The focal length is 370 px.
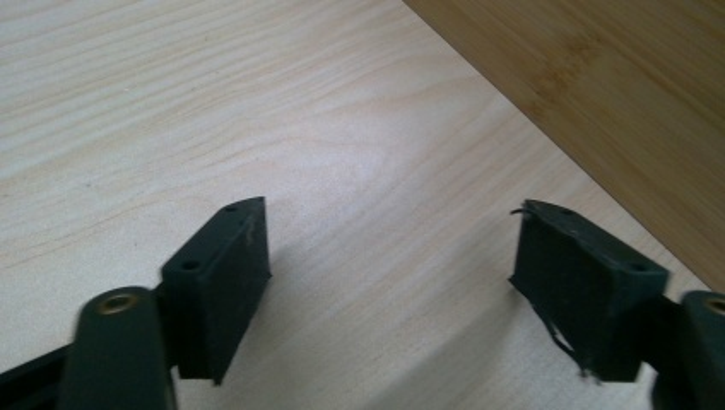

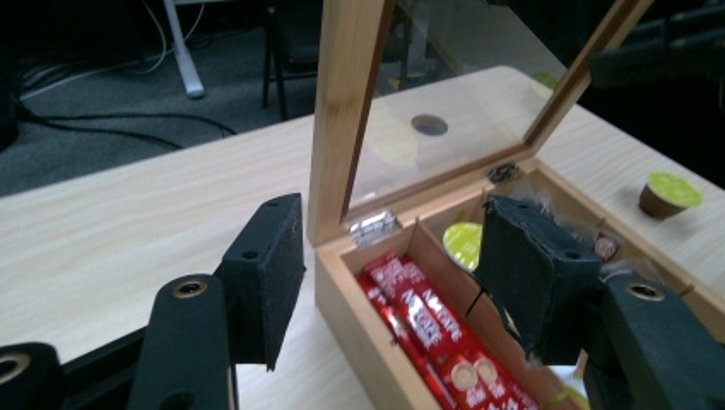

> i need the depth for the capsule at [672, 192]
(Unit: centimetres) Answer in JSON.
{"answer_cm": 38.7}
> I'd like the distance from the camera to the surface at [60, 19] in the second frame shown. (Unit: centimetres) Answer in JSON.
{"answer_cm": 144.8}
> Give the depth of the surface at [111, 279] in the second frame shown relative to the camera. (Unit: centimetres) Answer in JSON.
{"answer_cm": 30.4}
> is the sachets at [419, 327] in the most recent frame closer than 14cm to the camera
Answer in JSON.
{"answer": false}
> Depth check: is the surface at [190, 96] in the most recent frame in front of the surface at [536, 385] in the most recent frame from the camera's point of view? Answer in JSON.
{"answer": false}
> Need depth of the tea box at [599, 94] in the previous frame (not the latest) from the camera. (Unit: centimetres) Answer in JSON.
{"answer_cm": 10.8}
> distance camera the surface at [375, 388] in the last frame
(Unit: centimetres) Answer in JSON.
{"answer_cm": 23.6}
